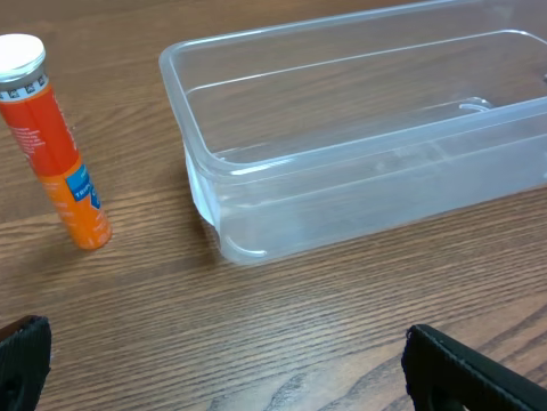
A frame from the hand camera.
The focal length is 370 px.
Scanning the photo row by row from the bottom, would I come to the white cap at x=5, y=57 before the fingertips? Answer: no
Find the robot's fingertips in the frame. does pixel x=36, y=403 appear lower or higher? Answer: lower
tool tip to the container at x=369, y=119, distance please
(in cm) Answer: 31 cm
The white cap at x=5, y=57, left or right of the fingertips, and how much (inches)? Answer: 4 in left
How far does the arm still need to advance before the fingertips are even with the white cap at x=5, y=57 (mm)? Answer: 101 mm
